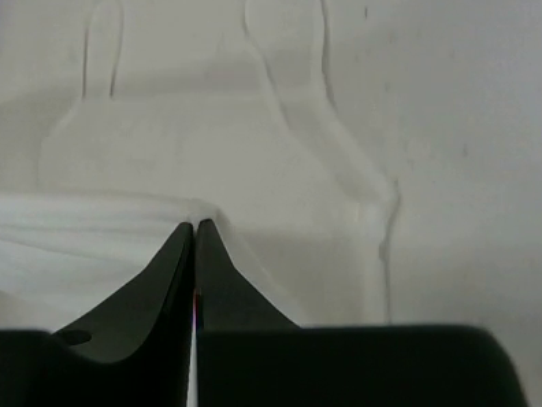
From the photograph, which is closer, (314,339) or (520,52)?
(314,339)

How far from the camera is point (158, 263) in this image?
0.363 feet

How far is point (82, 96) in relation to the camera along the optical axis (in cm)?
42.7

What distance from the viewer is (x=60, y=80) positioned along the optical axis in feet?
1.47

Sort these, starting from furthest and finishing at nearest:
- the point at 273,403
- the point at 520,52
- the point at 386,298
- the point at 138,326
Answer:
the point at 386,298 > the point at 520,52 > the point at 138,326 > the point at 273,403

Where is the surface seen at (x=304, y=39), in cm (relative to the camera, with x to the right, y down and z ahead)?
(1.8, -9.0, 29.4)

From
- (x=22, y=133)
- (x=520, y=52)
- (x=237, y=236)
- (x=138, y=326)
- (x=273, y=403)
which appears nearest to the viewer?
(x=273, y=403)

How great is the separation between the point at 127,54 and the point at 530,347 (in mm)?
313

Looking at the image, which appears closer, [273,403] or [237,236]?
[273,403]

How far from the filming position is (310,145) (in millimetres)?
296

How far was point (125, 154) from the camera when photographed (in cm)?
39.6

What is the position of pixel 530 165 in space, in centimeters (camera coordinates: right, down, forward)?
(10.6, -1.6, 23.1)

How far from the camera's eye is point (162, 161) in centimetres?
36.9

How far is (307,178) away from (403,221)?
5.8 centimetres

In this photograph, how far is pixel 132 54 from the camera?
0.39m

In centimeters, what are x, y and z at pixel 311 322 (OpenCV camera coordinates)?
(2.1, 6.4, 30.0)

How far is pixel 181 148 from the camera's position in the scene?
357mm

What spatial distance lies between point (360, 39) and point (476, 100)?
6.6 centimetres

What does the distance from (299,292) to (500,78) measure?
14.8 cm

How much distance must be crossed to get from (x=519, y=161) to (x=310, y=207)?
106 millimetres

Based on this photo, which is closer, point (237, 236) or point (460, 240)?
point (460, 240)

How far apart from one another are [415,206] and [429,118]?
0.136 ft

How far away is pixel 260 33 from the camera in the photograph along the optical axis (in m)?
0.31
